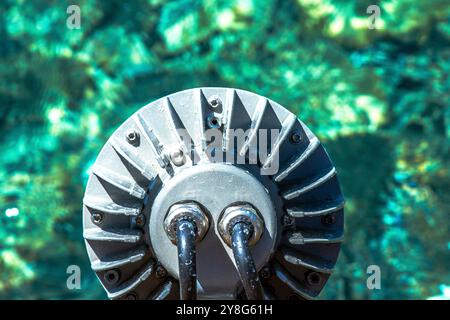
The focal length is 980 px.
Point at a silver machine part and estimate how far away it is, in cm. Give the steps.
Location: (213, 198)
Edge pixels: (83, 200), (343, 198)
Span in the image = √((343 − 83)² + (200 − 198)²) = 260 px
True span ≈ 14.3 cm
Depth = focal length × true span / span in the image = 980 × 14.3 / 260 = 53.9 cm
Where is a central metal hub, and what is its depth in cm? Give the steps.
Location: (214, 206)
Edge pixels: (208, 298), (216, 164)
Span in the image = √((216 − 208)² + (298 − 164)²) = 134 px
True span ≈ 7.1 cm
Depth = focal length × true span / span in the image = 980 × 7.1 / 134 = 51.9 cm
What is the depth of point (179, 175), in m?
0.52
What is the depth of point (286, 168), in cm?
53.9
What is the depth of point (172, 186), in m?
0.51
